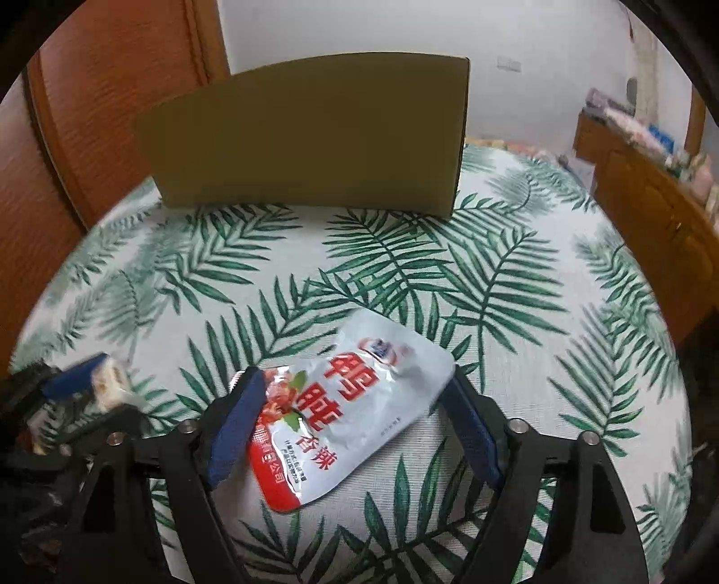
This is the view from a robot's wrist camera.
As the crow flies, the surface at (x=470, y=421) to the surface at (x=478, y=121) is 81.8 inches.
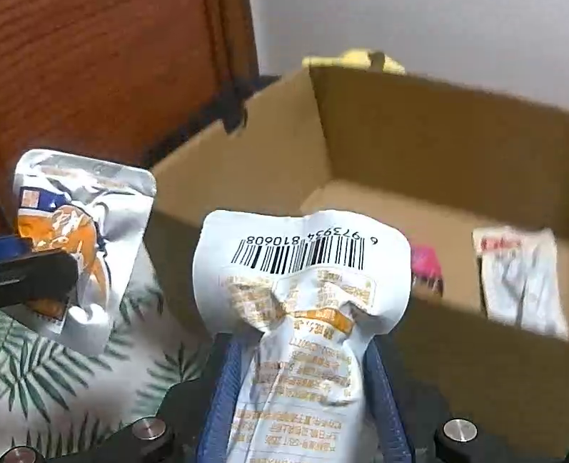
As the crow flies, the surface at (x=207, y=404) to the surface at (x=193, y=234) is 5.9 inches.
